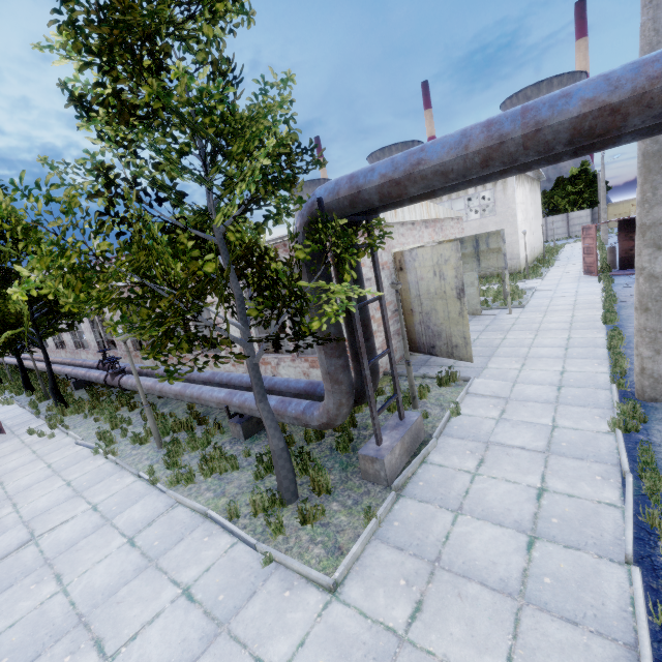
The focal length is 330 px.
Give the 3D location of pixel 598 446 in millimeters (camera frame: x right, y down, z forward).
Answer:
(4828, 2082, 5977)

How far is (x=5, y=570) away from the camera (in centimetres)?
593

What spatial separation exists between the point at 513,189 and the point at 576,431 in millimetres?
24186

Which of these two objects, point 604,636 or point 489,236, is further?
point 489,236

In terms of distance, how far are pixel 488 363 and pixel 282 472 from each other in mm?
7613

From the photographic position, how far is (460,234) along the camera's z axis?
18.4 meters

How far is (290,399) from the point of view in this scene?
24.8 feet

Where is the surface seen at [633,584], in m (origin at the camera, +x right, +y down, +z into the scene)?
(3.30, 2.77, 3.61)

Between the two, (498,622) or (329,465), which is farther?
(329,465)

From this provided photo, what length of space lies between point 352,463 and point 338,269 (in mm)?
4234

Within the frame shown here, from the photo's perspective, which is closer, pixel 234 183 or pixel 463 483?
pixel 234 183

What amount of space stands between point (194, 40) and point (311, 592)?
8426 mm

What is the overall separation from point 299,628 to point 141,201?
6241 millimetres

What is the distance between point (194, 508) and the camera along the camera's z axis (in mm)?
6430

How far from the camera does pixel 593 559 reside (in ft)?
13.4

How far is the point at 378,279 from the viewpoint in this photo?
6.41 metres

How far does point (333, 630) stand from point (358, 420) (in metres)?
4.97

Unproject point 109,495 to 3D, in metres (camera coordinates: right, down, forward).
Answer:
(-5.08, 3.78, 7.58)

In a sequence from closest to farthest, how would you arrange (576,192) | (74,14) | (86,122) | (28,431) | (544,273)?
(74,14)
(86,122)
(28,431)
(544,273)
(576,192)

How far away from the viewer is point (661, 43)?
557 centimetres

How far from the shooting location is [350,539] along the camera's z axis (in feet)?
16.7

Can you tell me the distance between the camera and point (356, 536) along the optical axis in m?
5.13

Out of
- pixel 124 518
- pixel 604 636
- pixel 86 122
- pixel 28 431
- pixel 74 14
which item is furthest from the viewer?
pixel 28 431
